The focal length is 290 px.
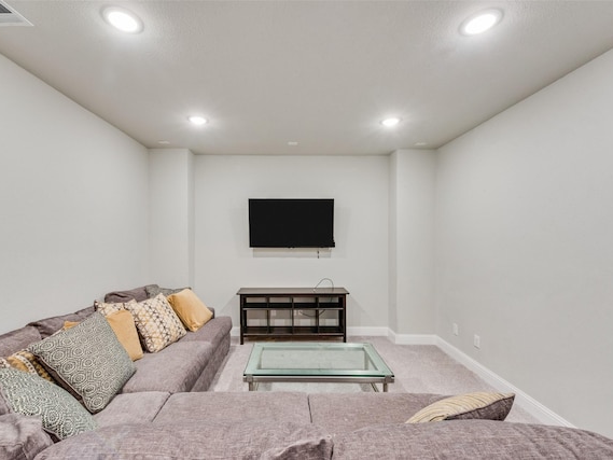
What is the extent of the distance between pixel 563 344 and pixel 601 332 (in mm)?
293

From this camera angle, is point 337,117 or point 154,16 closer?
point 154,16

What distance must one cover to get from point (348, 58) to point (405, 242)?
2.54m

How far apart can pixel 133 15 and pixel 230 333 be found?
3.22 metres

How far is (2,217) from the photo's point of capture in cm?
175

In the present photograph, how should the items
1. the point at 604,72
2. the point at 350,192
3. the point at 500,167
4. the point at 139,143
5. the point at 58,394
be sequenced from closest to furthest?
the point at 58,394, the point at 604,72, the point at 500,167, the point at 139,143, the point at 350,192

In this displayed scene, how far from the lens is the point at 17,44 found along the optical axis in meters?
1.66

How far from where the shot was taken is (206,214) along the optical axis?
402 cm

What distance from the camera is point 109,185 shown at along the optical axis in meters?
2.85

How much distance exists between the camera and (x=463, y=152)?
10.7 feet

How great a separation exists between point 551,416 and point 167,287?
3.94m

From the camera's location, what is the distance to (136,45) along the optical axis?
1.67m

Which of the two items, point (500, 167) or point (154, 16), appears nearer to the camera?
point (154, 16)

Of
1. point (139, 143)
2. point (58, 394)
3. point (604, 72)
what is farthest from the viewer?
point (139, 143)

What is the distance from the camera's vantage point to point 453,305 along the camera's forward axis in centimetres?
344

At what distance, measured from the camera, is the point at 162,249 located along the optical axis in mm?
3714

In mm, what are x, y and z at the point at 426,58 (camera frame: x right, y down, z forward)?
(751, -1076, 1837)

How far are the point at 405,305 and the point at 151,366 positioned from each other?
2.98 m

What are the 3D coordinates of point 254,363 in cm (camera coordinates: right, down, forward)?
(-41, 105, 226)

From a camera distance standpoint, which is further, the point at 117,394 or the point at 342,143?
the point at 342,143

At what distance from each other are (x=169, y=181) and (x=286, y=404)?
3.16 m

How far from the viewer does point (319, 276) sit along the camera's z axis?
13.4 ft

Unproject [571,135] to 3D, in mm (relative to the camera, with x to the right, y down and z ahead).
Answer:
(1818, -650, 2027)
